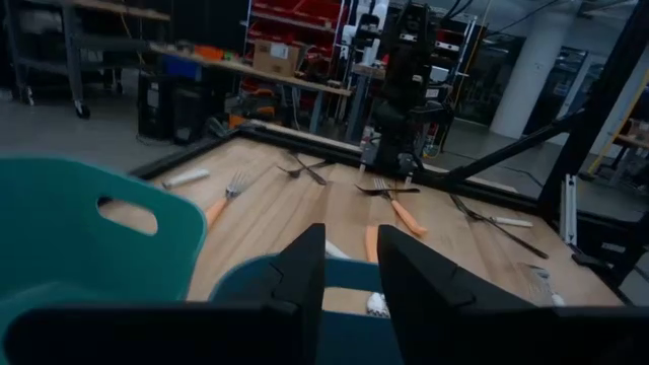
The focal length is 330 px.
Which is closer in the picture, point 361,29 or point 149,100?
point 361,29

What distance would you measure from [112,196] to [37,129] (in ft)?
10.571

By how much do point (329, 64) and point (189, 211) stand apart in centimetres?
322.7

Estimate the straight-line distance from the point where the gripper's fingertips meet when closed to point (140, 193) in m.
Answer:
0.210

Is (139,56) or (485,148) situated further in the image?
(485,148)

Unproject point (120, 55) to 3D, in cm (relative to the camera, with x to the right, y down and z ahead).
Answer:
(-229.0, -144.8, 360.6)

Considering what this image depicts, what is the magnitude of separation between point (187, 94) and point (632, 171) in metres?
6.011

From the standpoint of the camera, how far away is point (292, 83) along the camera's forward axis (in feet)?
8.991

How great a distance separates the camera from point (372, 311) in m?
0.346

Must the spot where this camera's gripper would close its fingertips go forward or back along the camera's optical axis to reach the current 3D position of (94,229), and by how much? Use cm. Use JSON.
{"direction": "forward", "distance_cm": 16.0}

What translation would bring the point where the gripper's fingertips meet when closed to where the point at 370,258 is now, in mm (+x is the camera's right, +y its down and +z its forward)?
(48, 76, 323)

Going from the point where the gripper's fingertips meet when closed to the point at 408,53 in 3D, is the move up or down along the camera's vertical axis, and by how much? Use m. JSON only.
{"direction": "up", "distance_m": 0.250}

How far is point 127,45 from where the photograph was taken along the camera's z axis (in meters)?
3.327

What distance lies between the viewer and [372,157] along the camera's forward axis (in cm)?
76.0

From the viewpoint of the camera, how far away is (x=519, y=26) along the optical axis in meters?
4.714

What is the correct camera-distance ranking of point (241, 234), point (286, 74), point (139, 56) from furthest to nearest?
point (139, 56)
point (286, 74)
point (241, 234)

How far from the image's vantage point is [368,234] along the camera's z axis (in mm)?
492

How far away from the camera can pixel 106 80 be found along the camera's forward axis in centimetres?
389.6

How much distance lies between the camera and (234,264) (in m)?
0.373

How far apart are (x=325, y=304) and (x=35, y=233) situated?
0.259 meters

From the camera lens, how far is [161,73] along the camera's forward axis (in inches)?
116.79

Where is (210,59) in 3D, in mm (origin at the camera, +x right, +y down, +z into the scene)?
(-1031, -1122, 2899)

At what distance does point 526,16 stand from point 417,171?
17.365 feet

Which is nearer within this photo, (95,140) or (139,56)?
(95,140)

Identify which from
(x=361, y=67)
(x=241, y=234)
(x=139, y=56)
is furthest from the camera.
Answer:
(x=139, y=56)

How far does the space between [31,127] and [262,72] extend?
6.260 ft

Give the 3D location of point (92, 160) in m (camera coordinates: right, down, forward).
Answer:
(-1.677, -0.179, 2.332)
